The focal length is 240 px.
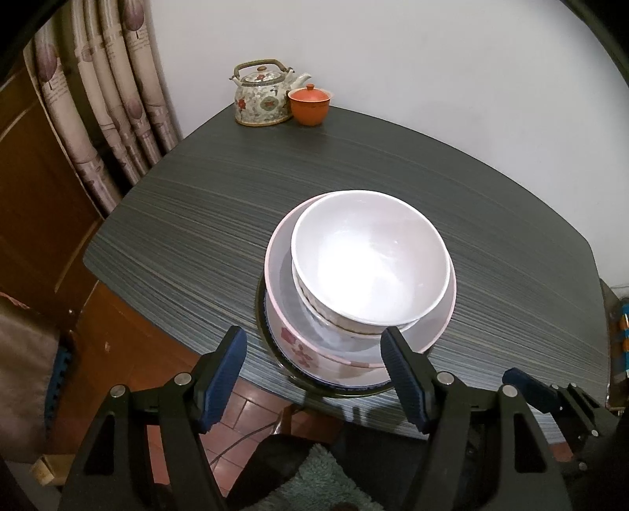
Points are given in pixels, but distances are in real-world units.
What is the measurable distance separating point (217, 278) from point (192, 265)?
0.044 meters

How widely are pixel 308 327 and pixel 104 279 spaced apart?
1.109ft

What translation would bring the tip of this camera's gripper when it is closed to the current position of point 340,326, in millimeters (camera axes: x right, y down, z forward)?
(16, 1, 12)

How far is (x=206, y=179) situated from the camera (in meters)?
0.362

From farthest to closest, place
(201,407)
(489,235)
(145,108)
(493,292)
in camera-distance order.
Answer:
(145,108)
(489,235)
(493,292)
(201,407)

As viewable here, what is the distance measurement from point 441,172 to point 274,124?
0.343 metres

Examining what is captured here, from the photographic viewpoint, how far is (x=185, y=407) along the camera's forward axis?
6.1 centimetres

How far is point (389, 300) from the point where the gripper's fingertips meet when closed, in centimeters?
6.2

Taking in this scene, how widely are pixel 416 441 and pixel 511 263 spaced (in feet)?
1.012

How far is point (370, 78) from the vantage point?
39.8 cm

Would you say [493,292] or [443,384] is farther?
[493,292]

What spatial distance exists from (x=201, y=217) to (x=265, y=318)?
19.2cm

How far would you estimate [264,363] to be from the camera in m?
0.240

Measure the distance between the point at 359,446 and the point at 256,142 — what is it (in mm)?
498

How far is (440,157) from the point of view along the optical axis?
414 millimetres

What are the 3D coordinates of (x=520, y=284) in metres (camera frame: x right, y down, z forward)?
(0.335, 0.029, 0.290)

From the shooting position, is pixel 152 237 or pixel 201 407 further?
pixel 152 237

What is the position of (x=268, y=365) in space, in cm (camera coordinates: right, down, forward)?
(-4.8, 10.5, 24.0)

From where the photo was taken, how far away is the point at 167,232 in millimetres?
313

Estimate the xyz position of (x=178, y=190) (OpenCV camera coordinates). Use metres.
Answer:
(-0.229, -0.127, 0.352)

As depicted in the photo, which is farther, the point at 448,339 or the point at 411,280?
the point at 448,339

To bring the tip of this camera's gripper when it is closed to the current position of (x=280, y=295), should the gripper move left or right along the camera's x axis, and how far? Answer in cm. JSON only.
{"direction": "left", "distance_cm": 2.2}

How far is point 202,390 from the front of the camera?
6.7 centimetres

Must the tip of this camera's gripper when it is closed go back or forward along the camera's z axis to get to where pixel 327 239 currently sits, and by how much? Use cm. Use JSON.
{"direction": "forward", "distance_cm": 4.5}

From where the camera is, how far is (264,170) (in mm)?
370

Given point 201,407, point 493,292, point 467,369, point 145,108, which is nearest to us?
point 201,407

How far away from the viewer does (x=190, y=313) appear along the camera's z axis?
0.858 feet
